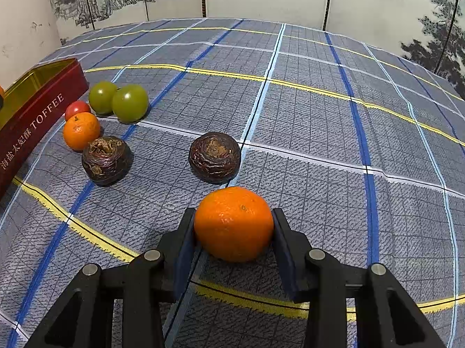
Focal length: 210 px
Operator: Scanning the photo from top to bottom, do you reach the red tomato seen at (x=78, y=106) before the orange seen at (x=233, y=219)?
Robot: yes
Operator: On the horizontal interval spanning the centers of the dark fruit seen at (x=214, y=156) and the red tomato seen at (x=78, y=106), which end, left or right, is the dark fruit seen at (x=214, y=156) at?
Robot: right
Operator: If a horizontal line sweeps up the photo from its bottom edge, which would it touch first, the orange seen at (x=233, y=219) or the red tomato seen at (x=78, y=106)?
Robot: the orange
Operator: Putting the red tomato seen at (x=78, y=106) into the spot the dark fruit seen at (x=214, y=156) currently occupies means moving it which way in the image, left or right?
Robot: right
